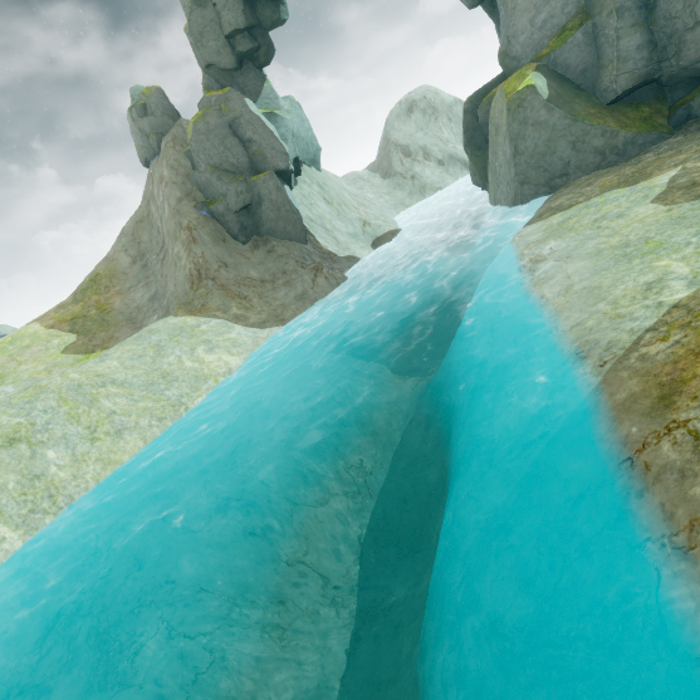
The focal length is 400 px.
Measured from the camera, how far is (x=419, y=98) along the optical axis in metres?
55.2

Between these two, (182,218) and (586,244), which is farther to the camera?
(182,218)

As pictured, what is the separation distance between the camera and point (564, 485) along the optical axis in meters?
5.90

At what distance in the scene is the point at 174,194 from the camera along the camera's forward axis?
90.6 ft

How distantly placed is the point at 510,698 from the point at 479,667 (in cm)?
62

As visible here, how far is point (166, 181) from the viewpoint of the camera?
1113 inches

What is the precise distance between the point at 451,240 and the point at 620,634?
145 ft

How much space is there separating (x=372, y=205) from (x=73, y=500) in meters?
33.2

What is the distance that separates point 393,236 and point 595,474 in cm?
2880

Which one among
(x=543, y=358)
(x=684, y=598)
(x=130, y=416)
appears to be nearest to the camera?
(x=684, y=598)

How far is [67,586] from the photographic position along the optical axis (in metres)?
12.1

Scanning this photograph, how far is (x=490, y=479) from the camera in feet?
24.8

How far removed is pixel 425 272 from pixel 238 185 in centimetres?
1402

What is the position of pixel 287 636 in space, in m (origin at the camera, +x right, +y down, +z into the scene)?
(-1.68, 7.72, 11.26)

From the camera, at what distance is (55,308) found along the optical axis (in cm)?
3041

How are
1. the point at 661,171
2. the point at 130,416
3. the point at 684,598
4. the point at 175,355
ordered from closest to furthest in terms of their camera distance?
1. the point at 684,598
2. the point at 661,171
3. the point at 130,416
4. the point at 175,355

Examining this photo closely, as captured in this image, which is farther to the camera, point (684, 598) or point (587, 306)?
point (587, 306)

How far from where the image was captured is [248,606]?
11558 mm

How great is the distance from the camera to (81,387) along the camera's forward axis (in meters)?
16.9

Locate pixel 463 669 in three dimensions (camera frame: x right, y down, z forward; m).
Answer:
(1.64, 4.59, 5.96)

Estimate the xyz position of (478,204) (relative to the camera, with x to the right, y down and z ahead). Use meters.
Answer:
(15.77, -18.00, 48.25)

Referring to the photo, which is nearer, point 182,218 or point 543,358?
point 543,358

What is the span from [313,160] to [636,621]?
35.7 metres
